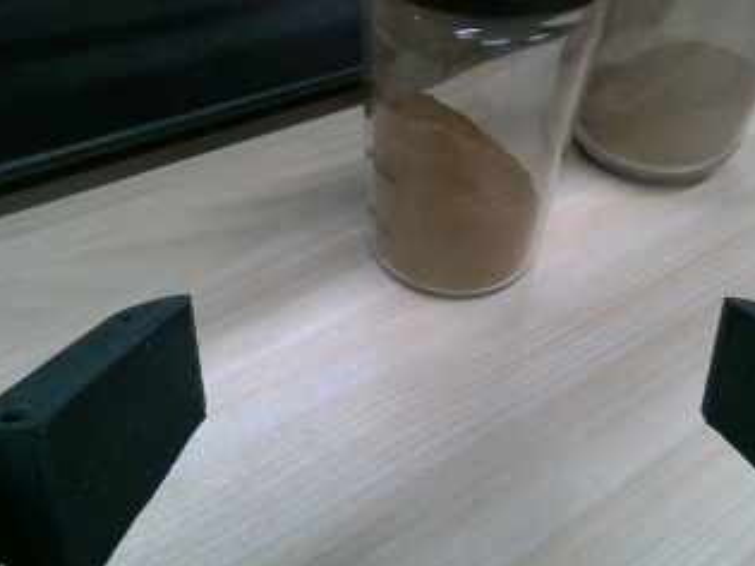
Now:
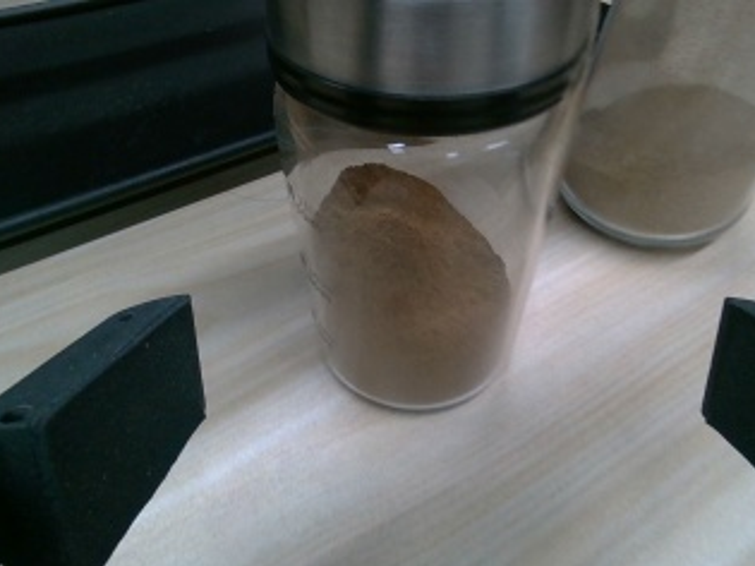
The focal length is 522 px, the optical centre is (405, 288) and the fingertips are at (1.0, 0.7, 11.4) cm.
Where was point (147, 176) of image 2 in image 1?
[203, 111]
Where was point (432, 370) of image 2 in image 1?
[470, 259]
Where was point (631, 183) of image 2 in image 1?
[639, 118]
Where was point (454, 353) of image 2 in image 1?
[488, 245]
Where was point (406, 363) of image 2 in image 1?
[448, 251]
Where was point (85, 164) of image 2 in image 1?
[150, 101]
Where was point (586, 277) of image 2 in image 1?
[597, 203]
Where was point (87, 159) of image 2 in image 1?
[152, 97]
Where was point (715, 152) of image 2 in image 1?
[711, 92]
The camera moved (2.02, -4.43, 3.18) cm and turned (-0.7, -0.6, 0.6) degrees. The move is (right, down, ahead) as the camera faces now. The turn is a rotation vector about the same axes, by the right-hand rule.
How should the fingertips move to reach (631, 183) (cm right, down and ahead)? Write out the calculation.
Same point in image 1: (639, 118)
Lens distortion: small
Corrected for the turn = (639, 118) rotated by (0.7, 0.6, -0.6) degrees = (645, 108)
Parallax in y = 108 - 183 = -75 px
Pixels from centre = 108 - 288 = -180 px
Depth = (focal length × move down - pixels from centre × move ahead) / parallax = (522 × (-4.43) - (-180) × 3.18) / (-75) = (-2312.46 - (-572.4)) / (-75) = -1740.06 / (-75) = 23.2 cm
Right of the camera = (x - centre x) × depth / focal length = (631 - 405) × 23.2 / 522 = 10.0 cm
Down from the camera = (y - centre y) × depth / focal length = (183 - 288) × 23.2 / 522 = -4.7 cm
Offset = (right, down, depth) - fingertips = (10.0, -4.7, 23.2) - (1.0, 0.7, 11.4) = (9.0, -5.4, 11.8) cm
Would the fingertips close on that exact spot? no
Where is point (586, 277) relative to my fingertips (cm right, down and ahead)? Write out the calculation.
Same point in image 1: (597, 203)
Lens distortion: small
Corrected for the turn = (597, 203) rotated by (0.7, 0.6, -0.6) degrees = (603, 194)
Parallax in y = 194 - 277 = -83 px
Pixels from centre = 194 - 288 = -94 px
Depth = (focal length × move down - pixels from centre × move ahead) / parallax = (522 × (-4.43) - (-94) × 3.18) / (-83) = (-2312.46 - (-298.92)) / (-83) = -2013.54 / (-83) = 24.3 cm
Right of the camera = (x - centre x) × depth / focal length = (586 - 405) × 24.3 / 522 = 8.4 cm
Down from the camera = (y - centre y) × depth / focal length = (277 - 288) × 24.3 / 522 = -0.5 cm
Offset = (right, down, depth) - fingertips = (8.4, -0.5, 24.3) - (1.0, 0.7, 11.4) = (7.4, -1.2, 12.9) cm
Would the fingertips close on that exact spot? no
